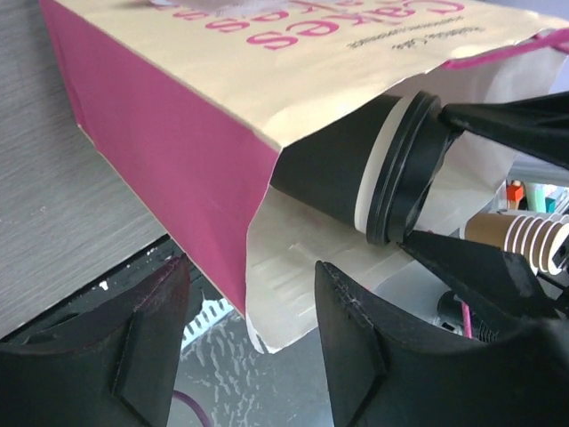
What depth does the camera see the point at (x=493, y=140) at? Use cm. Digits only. 18.1
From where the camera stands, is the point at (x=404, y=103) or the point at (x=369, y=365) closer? point at (x=369, y=365)
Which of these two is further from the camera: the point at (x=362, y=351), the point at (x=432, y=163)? point at (x=432, y=163)
